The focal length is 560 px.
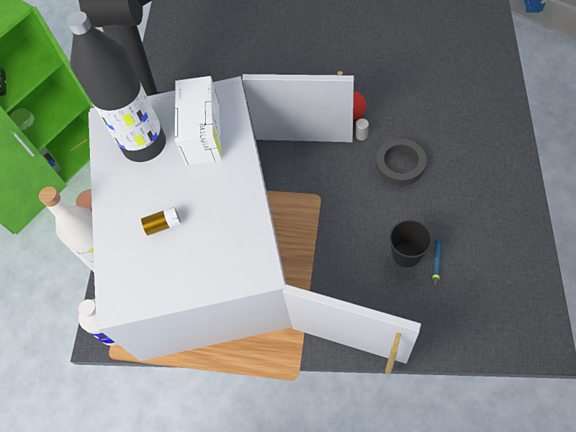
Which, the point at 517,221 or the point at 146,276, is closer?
the point at 146,276

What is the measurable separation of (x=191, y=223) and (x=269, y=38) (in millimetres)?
693

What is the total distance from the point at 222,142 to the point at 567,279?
1439mm

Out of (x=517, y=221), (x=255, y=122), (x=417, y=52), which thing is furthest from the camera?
(x=417, y=52)

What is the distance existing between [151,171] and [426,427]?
123.7 centimetres

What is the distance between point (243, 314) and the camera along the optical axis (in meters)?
0.99

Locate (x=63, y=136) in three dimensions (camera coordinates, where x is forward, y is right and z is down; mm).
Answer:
(2426, -963, -342)

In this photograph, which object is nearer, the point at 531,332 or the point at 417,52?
the point at 531,332

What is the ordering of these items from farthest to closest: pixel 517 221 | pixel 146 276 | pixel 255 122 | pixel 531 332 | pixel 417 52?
pixel 417 52 > pixel 255 122 > pixel 517 221 > pixel 531 332 > pixel 146 276

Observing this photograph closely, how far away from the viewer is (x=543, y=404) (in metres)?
1.77

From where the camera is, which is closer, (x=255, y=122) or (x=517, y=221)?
(x=517, y=221)

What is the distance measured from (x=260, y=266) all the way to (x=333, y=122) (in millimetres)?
439

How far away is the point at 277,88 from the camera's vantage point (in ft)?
3.81

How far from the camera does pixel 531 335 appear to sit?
3.499 ft

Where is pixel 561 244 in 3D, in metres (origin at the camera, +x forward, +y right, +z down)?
(2.010, 0.975, 0.101)

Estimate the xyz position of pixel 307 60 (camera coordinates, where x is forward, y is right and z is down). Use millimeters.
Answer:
(1438, 50, -397)

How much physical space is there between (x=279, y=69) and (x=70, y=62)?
651 millimetres

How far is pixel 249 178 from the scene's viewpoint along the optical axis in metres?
1.03

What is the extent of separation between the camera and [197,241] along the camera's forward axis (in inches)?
38.66

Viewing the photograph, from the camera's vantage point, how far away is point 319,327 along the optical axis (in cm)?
103.7

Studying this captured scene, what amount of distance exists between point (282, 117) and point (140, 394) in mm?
1147

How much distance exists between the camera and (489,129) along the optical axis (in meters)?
1.29

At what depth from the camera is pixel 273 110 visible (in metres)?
1.23
